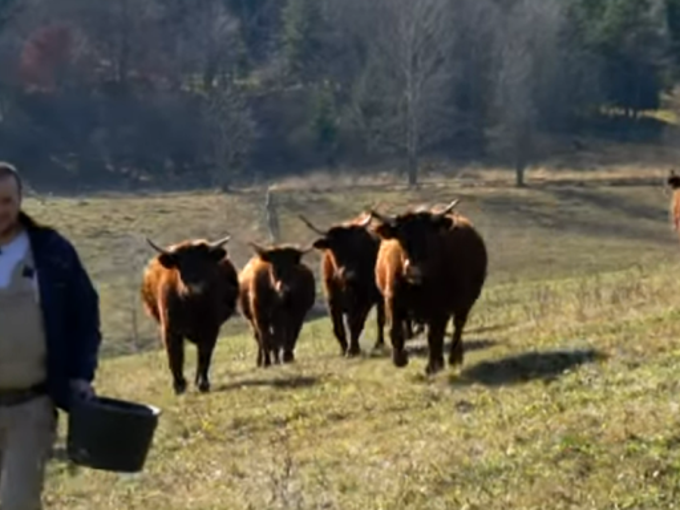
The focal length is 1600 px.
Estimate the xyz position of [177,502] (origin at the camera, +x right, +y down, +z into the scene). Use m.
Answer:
(-1.31, 2.00, 12.96)

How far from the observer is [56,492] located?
14.6 m

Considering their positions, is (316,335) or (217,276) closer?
(217,276)

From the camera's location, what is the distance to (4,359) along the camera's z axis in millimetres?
8983

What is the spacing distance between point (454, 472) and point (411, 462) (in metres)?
0.80

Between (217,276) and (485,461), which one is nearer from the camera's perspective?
(485,461)

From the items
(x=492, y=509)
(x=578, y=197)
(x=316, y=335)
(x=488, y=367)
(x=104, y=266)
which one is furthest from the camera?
(x=578, y=197)

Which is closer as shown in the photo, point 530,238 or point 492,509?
point 492,509

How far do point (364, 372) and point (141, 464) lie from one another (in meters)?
11.2

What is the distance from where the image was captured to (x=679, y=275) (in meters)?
29.9

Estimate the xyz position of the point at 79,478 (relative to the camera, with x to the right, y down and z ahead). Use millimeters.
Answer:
(-2472, 2121, 15226)

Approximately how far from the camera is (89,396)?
9132 millimetres

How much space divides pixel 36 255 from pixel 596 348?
9.65 meters

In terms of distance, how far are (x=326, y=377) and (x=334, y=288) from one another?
5429 millimetres

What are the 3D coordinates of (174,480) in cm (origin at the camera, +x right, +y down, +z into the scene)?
(-147, 201, 1430)

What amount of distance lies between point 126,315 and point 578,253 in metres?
17.3

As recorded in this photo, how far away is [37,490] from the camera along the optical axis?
30.1 feet

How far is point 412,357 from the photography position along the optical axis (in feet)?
70.7

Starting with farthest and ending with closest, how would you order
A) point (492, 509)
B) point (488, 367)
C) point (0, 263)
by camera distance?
point (488, 367), point (492, 509), point (0, 263)

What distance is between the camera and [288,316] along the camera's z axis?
87.4ft

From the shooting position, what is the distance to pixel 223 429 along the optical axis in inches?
684

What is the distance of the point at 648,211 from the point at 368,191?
13910 millimetres

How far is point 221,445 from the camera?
16.4 metres
